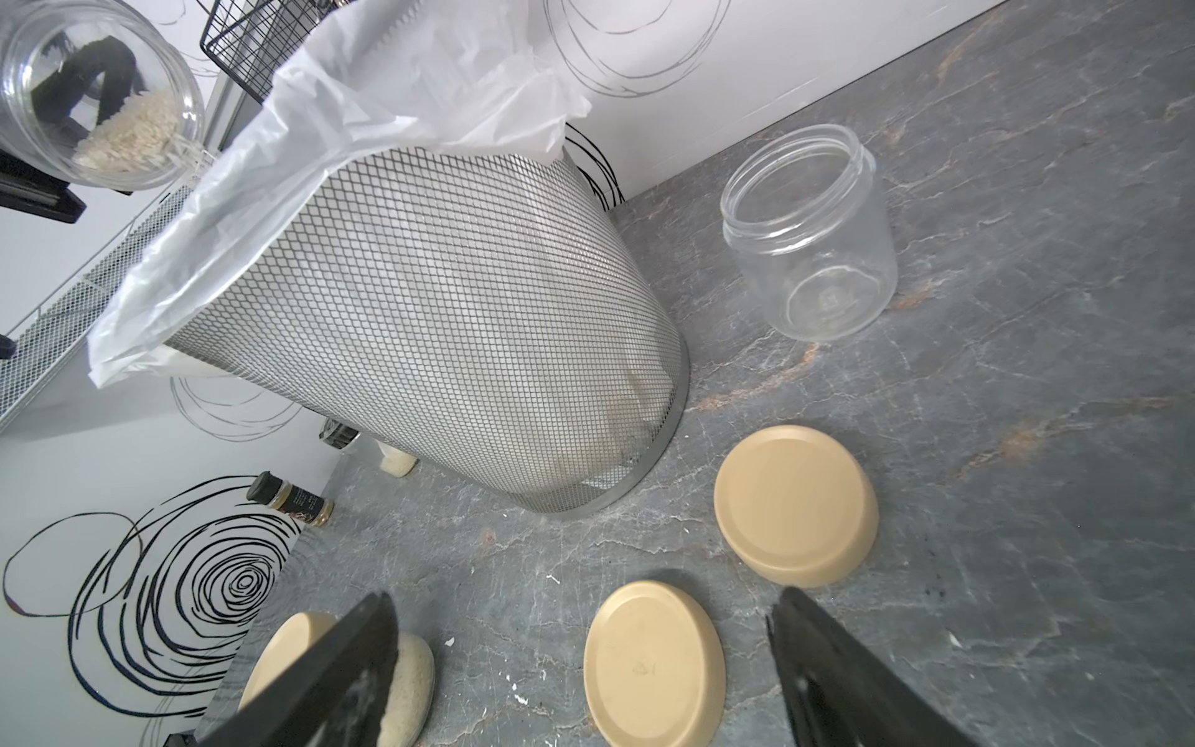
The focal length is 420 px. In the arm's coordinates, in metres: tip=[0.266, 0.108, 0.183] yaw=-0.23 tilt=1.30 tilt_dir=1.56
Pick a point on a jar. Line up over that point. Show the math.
Jar: pixel (806, 231)
Going straight down, the gripper lands at: (811, 711)
Gap right in the picture ~ 0.087 m
Gap up in the picture ~ 0.177 m
Picture right, in the arm's axes = (cos(yaw), sin(yaw)) = (cos(-0.23), sin(-0.23)) = (0.974, -0.228)
Picture up, in the arm's axes = (-sin(yaw), cos(yaw)) = (0.228, 0.974)
Move = gap right * picture right + gap up * picture up = 0.087 * (0.974, -0.228) + 0.177 * (0.228, 0.974) = (0.125, 0.153) m
New position = tip + move = (0.266, 0.108) + (0.125, 0.153) = (0.391, 0.261) m
Length of the move = sqrt(0.125**2 + 0.153**2) = 0.198 m
Lined up already (within 0.02 m)? 0.198 >= 0.02, so no
